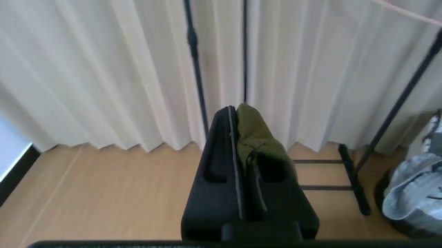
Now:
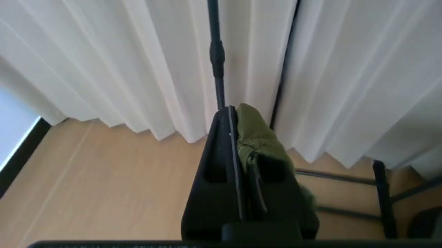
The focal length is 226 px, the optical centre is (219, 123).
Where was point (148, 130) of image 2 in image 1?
[138, 145]
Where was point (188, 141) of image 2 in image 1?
[175, 148]
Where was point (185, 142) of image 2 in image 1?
[172, 150]
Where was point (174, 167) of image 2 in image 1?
[164, 174]
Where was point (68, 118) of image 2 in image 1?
[57, 145]
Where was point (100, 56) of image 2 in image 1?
[97, 69]
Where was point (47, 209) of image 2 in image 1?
[36, 232]
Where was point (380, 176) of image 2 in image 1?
[344, 156]
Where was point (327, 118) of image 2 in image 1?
[287, 103]
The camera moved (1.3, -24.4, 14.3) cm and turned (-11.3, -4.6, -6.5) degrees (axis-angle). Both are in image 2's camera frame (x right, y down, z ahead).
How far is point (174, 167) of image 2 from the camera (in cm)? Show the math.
Match in image 1: (164, 174)
Lens distortion: small
Corrected for the turn = (164, 174) rotated by (11.3, 4.6, 6.5) degrees = (181, 123)
Disparity in y = 123 − 167 = -44 px
Pixels from centre = 123 − 123 = 0 px
Depth = (focal length × move down − pixels from centre × move ahead) / disparity = (226 × (-24.4) − 0 × 14.3) / (-44) = (-5514.4 − 0) / (-44) = -5514.4 / (-44) = 125.3 cm
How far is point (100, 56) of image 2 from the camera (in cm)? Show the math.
Match in image 1: (97, 69)
Lens distortion: small
Corrected for the turn = (97, 69) rotated by (11.3, 4.6, 6.5) degrees = (121, 9)
Disparity in y = 9 − 56 = -47 px
Pixels from centre = 9 − 123 = -114 px
Depth = (focal length × move down − pixels from centre × move ahead) / disparity = (226 × (-24.4) − (-114) × 14.3) / (-47) = (-5514.4 − (-1630.2)) / (-47) = -3884.2 / (-47) = 82.6 cm
